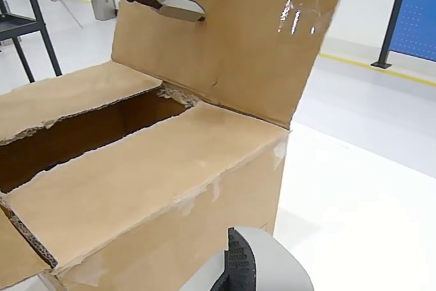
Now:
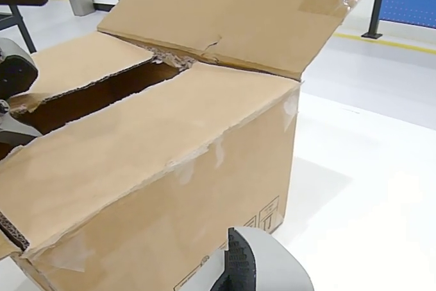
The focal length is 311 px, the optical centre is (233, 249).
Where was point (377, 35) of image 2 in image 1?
[387, 65]
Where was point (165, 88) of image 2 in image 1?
[173, 126]
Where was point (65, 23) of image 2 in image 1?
[86, 26]
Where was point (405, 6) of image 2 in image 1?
[415, 39]
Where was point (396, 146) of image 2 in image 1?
[379, 182]
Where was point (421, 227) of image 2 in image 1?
[390, 259]
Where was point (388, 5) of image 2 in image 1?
[399, 37]
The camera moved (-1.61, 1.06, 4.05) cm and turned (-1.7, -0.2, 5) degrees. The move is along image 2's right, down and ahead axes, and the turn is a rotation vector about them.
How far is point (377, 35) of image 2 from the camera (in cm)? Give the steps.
Same point in image 1: (387, 65)
Lens distortion: too large to triangulate
Estimated depth ≈ 240.4 cm
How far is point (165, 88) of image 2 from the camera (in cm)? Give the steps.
Same point in image 1: (173, 126)
Lens distortion: small
Corrected for the turn = (173, 126) rotated by (1.7, 0.2, -5) degrees = (162, 121)
Disparity in y = 121 − 88 = 33 px
Pixels from centre = 121 − 249 = -128 px
Depth = (focal length × move down − pixels from centre × move ahead) / disparity = (311 × 1.06 − (-128) × 4.05) / 33 = (329.66 − (-518.4)) / 33 = 848.06 / 33 = 25.7 cm
